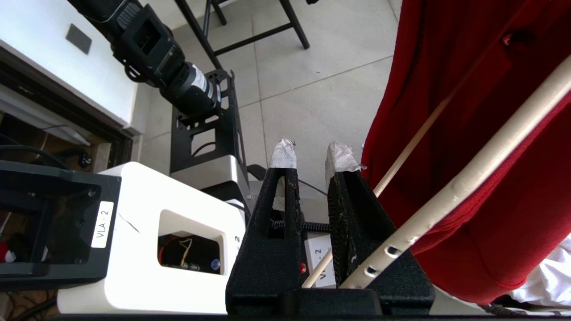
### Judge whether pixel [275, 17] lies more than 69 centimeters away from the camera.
Yes

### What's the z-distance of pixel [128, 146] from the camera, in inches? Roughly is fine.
52

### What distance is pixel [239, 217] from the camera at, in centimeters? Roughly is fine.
47

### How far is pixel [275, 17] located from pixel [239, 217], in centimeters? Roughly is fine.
119

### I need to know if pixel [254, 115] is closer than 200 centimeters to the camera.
Yes

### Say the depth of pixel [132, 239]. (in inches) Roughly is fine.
10

